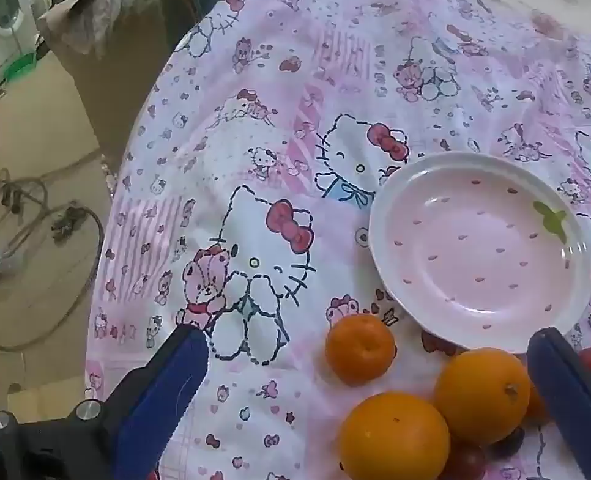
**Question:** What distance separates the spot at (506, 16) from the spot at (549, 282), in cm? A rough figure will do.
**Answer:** approx 68 cm

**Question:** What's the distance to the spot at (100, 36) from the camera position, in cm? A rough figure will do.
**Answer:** I'd estimate 58 cm.

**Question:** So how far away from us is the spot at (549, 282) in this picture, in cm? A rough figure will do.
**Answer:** Around 27 cm.

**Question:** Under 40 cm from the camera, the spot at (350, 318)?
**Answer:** yes

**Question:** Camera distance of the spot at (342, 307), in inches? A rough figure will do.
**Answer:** Depth: 10 in.

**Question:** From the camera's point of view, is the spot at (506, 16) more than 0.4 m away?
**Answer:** yes

